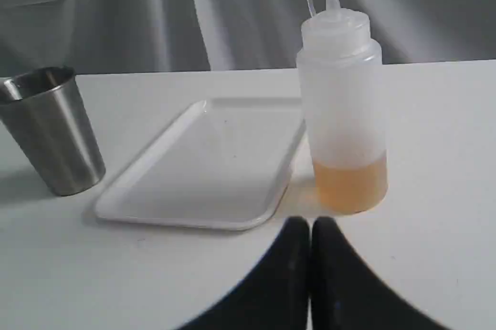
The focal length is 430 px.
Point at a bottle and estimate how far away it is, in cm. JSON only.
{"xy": [340, 54], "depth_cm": 32.0}
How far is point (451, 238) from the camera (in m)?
0.365
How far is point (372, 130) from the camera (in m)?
0.359
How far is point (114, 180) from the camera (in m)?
0.495
